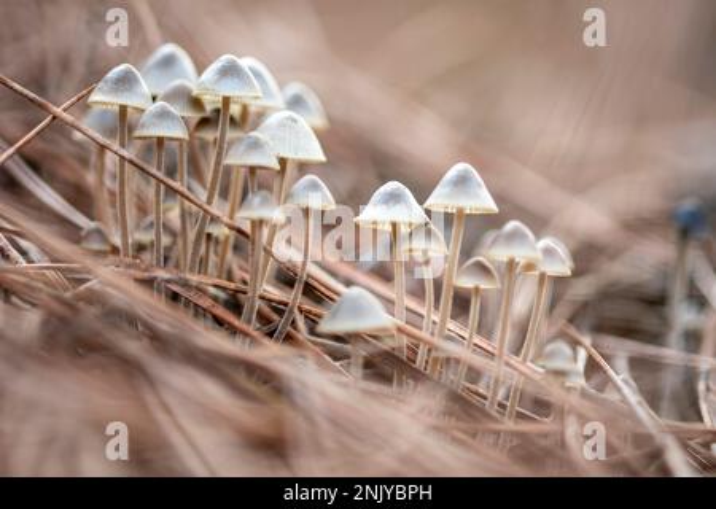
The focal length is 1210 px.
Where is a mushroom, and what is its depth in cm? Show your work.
Pixel: (229, 93)
Edges: (194, 271), (233, 56)
Span in the image = sqrt((233 - 194)^2 + (271 - 56)^2) = 219 px
Physical span: about 3.5 cm
Distance = focal length * physical span / span in the image = 1210 * 3.5 / 219 = 19.3 cm
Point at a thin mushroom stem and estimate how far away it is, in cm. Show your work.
Pixel: (212, 183)
Edges: (193, 271), (229, 97)
Span in the image = sqrt((229 - 193)^2 + (271 - 97)^2) = 178 px
Physical span: about 3.0 cm
Distance = focal length * physical span / span in the image = 1210 * 3.0 / 178 = 20.4 cm
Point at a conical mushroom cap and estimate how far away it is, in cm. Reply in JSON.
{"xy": [357, 315], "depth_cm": 17.6}
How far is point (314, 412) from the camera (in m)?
0.176
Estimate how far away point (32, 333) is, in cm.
17.3
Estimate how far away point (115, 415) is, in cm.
16.9
